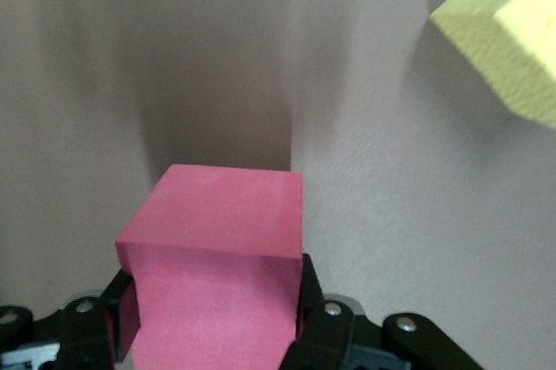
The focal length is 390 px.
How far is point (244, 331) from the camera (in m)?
0.130
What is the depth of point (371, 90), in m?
0.181
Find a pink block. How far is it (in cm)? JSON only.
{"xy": [209, 248], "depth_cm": 12.0}
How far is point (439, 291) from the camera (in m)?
0.206
